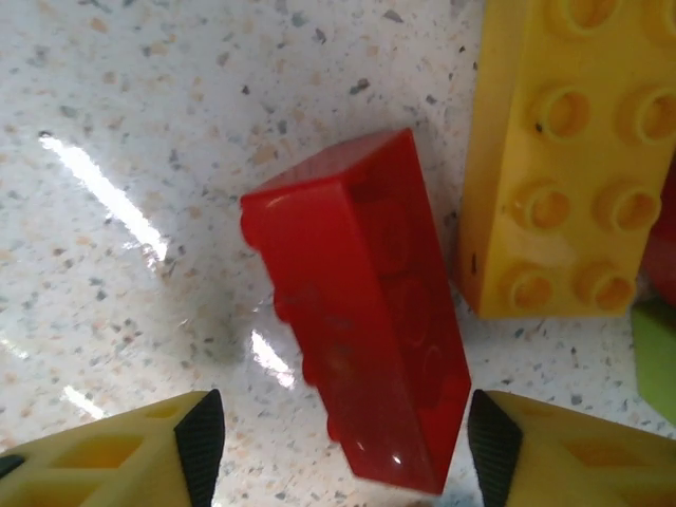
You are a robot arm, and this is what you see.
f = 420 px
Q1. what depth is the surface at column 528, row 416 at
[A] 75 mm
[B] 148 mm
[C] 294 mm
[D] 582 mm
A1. A

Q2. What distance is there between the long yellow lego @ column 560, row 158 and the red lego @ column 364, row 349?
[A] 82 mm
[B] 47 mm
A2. B

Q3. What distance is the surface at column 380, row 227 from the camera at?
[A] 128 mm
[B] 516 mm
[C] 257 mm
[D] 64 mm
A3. D

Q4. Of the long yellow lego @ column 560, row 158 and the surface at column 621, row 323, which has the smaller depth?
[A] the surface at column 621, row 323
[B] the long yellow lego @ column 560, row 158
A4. B

